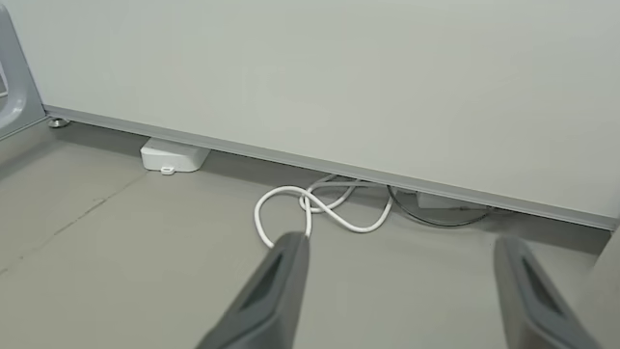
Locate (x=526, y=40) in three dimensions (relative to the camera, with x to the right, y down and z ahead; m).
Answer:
(0.239, -0.152, 0.507)

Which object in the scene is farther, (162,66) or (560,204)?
(162,66)

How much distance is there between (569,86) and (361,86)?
0.256 meters

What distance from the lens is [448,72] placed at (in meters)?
0.564

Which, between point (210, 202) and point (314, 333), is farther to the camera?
point (210, 202)

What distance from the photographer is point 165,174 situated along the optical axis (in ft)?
2.765

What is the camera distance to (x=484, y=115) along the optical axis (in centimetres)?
57.0

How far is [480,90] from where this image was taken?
55.7 cm

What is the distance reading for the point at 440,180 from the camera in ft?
2.108

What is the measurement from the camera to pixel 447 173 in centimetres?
63.3

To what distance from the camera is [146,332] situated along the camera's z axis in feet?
1.841

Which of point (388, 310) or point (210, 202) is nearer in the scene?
point (388, 310)

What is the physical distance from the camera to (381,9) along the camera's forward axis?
56.4 cm

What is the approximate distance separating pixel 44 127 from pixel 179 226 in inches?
17.39

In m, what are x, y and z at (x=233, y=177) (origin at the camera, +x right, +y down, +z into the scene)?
(-0.124, 0.008, 0.823)

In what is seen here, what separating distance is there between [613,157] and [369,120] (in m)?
0.315

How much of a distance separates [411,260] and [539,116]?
0.252 metres
